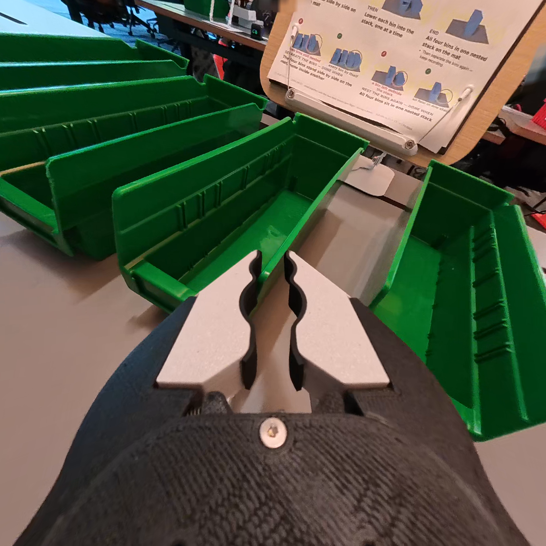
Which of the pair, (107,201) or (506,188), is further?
(506,188)

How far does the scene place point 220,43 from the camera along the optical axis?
1.519m

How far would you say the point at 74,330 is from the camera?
0.174 m

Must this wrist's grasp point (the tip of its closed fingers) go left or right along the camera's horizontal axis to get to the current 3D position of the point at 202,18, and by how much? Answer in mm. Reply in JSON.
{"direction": "left", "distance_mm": 469}

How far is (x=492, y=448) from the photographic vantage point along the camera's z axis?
185mm

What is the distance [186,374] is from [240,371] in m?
0.016

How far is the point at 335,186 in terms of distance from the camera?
0.216m

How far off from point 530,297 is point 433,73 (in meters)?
0.316

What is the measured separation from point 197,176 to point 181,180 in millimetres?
17

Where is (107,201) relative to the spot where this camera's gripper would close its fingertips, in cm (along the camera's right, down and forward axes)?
(-13.3, -4.4, 3.2)

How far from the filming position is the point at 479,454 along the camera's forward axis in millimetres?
180

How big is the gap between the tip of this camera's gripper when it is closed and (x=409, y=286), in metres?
0.217

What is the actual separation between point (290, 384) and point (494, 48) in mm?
457

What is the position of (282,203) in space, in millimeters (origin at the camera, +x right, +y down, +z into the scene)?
(13, -100, 330)

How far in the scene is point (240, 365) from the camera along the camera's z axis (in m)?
0.069

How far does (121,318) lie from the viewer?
0.615ft

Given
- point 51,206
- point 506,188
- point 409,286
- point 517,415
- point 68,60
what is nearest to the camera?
point 517,415

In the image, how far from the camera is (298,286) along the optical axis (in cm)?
10.0

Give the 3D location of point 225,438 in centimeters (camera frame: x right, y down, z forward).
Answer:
(-1.0, 3.5, 4.9)

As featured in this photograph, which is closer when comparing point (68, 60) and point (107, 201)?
point (107, 201)

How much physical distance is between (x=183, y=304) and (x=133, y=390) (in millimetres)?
34

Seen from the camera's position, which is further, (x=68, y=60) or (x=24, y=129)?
(x=68, y=60)

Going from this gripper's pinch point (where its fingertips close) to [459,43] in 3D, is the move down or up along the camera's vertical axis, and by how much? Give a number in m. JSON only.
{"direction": "up", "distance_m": 0.275}

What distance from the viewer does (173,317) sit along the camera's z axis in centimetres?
8.4

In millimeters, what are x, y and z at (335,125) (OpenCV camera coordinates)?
(96, -226, 351)

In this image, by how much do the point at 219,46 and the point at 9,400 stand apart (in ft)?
6.870

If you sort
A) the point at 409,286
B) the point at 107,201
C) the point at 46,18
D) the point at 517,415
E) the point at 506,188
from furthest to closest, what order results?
the point at 506,188 > the point at 46,18 > the point at 409,286 > the point at 107,201 > the point at 517,415
